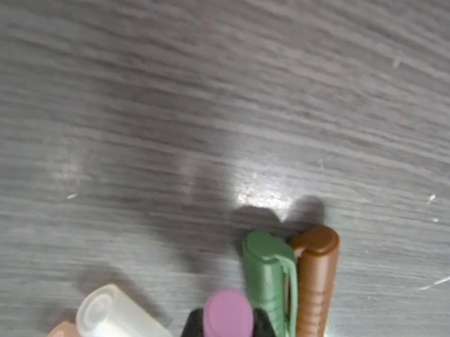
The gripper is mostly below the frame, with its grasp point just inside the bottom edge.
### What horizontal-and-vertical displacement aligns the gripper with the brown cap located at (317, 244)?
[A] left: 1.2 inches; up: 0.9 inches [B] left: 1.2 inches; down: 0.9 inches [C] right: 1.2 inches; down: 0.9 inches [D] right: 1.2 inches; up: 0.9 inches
D

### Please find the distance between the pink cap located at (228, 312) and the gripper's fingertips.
0.7 inches.

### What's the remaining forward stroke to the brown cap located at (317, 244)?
0.5 inches.

